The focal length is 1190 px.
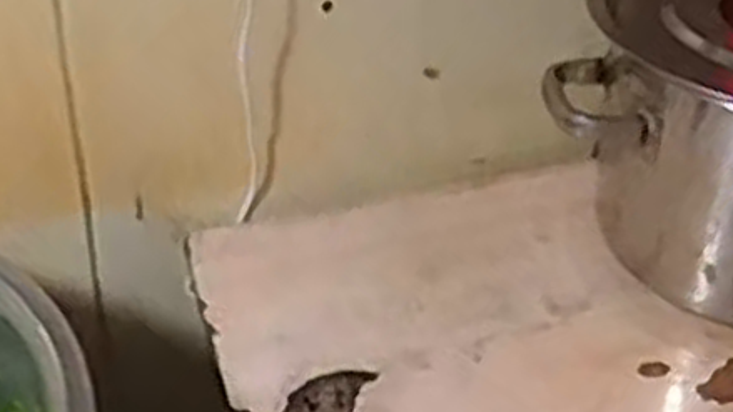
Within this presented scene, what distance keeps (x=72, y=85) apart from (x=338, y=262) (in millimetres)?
253

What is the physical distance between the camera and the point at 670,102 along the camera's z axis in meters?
0.854

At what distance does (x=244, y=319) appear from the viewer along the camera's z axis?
0.934m

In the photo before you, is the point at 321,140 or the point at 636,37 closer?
the point at 636,37

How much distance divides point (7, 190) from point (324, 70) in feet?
0.907

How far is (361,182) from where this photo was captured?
1.084m

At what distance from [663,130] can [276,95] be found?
1.075 feet

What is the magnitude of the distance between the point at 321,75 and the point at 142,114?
15.2 cm

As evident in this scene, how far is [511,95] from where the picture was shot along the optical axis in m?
1.088

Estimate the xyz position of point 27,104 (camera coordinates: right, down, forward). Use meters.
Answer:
(-0.267, -0.081, 0.954)

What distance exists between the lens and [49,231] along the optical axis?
100.5 centimetres

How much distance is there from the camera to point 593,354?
0.932m

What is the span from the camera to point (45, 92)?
0.952 m

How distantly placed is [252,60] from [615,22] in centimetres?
29.5

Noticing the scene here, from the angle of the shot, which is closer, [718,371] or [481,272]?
[718,371]

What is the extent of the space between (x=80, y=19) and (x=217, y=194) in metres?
0.199

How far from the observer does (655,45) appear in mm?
869

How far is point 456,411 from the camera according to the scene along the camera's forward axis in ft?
2.856

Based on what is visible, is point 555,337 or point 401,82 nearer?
point 555,337

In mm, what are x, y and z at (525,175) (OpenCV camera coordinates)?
(149, -28, 1112)

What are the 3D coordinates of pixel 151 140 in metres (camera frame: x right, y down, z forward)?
(-0.178, -0.054, 0.999)
